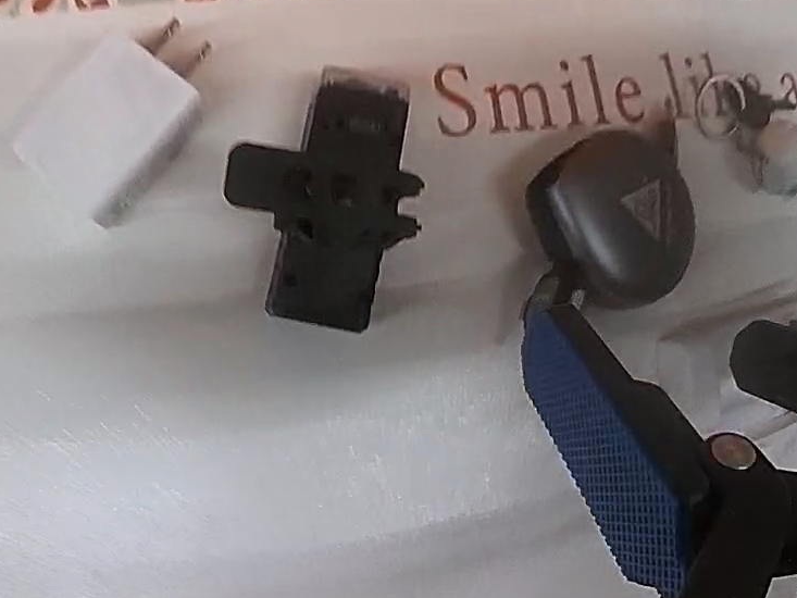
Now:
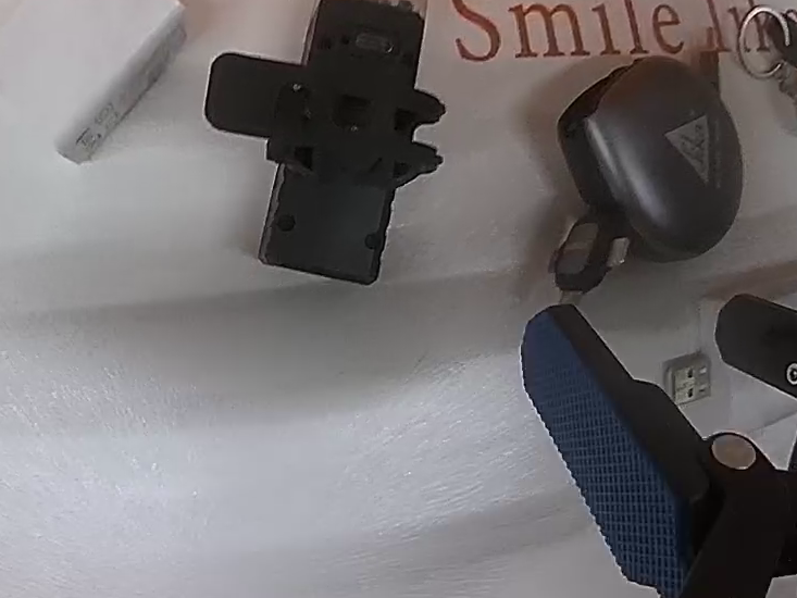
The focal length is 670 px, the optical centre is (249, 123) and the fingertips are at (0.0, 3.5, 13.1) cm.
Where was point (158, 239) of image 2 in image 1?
[176, 293]
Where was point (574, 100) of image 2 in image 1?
[541, 170]
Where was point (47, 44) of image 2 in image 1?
[82, 126]
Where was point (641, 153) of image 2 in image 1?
[599, 215]
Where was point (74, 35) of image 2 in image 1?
[104, 119]
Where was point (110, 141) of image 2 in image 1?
[135, 210]
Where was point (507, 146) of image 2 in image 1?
[481, 210]
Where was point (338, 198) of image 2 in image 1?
[333, 261]
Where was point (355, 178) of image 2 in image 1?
[347, 245]
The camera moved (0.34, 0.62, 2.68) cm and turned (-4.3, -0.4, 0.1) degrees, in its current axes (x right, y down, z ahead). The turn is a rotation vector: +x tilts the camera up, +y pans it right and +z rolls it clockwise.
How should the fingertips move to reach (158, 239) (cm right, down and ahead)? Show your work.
In image 1: (176, 293)
Lens distortion: small
Corrected for the turn = (176, 293) rotated by (4.3, 0.4, -0.1) degrees = (182, 240)
Parallax in x = 182 - 158 = 24 px
Pixels from centre = 182 - 249 = -67 px
Depth = (focal length * move right - pixels from centre * move ahead) / parallax = (670 * 0.34 - (-67) * 2.68) / 24 = (227.8 - (-179.56)) / 24 = 407.36 / 24 = 17.0 cm
Right of the camera = (x - centre x) * depth / focal length = (158 - 249) * 17.0 / 670 = -2.3 cm
Down from the camera = (y - centre y) * depth / focal length = (239 - 123) * 17.0 / 670 = 2.9 cm
Offset = (right, down, depth) - fingertips = (-2.3, 2.9, 17.0) - (0.0, 3.5, 13.1) = (-2.3, -0.6, 3.9) cm
Is that point where the fingertips would close? no
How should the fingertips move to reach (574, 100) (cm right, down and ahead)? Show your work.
In image 1: (541, 170)
Lens distortion: too large to triangulate
Estimated depth: about 16.1 cm
Right of the camera: about 8.5 cm
Down from the camera: about -0.6 cm
Offset = (right, down, depth) - fingertips = (8.5, -0.6, 16.1) - (0.0, 3.5, 13.1) = (8.5, -4.1, 3.0) cm
Is that point where the fingertips would close? no
